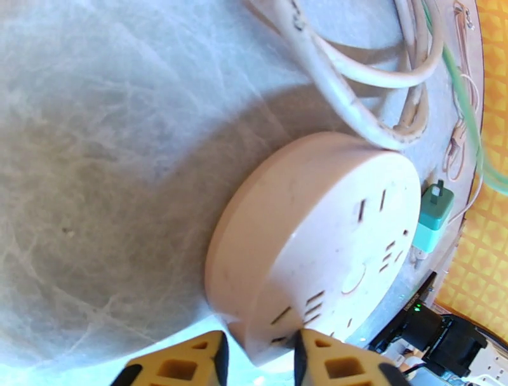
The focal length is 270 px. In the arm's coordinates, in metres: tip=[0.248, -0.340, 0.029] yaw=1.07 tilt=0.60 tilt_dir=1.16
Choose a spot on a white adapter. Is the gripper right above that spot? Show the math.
White adapter: pixel (313, 237)
Going straight down, the gripper lands at: (261, 334)
Offset right in the image ≈ 0.008 m
Offset up in the image ≈ 0.044 m
Image right, in the arm's axes = (cos(yaw), sin(yaw)) = (cos(1.07), sin(1.07)) = (0.480, 0.877)
Image up, in the arm's axes = (-sin(yaw), cos(yaw)) = (-0.877, 0.480)
Move = offset right · image right + offset up · image up = 0.008 · (0.480, 0.877) + 0.044 · (-0.877, 0.480) = (-0.035, 0.028) m
Target = tip + move = (0.248, -0.340) + (-0.035, 0.028) = (0.213, -0.312) m
Distance to move = √((-0.035)² + 0.028²) = 0.045 m
Lined up (within 0.02 m)? 0.045 ≥ 0.02, so no
